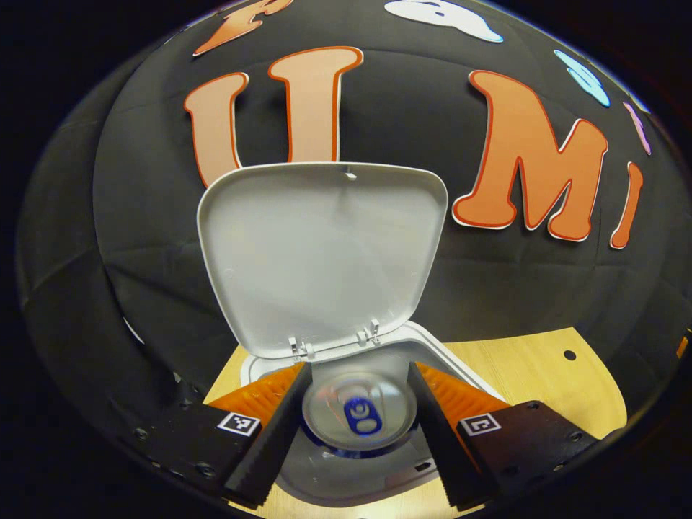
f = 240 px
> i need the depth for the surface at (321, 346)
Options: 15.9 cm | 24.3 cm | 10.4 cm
24.3 cm
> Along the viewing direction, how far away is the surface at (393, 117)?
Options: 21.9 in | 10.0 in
10.0 in
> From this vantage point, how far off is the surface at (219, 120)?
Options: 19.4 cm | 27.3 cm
27.3 cm
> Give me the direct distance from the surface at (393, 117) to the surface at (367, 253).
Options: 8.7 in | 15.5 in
8.7 in
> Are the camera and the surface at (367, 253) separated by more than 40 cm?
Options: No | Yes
No
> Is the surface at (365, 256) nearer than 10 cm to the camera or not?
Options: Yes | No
No
